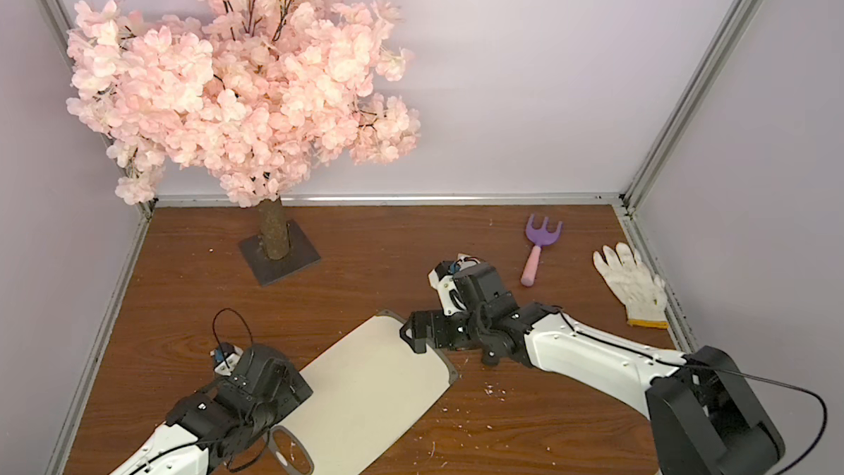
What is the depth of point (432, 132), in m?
1.195
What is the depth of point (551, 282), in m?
1.081
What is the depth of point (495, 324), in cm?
69.2
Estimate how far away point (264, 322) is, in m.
1.061
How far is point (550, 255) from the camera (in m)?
1.123
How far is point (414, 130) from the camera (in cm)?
90.6
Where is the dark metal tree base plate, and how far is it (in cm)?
(300, 253), 114.1 cm
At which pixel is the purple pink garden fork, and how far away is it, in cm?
(540, 237), 114.7 cm
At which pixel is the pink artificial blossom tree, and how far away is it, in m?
(274, 78), 0.776 m
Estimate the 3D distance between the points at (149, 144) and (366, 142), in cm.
33.1
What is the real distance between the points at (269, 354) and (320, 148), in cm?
34.4
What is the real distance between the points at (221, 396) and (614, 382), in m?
0.460
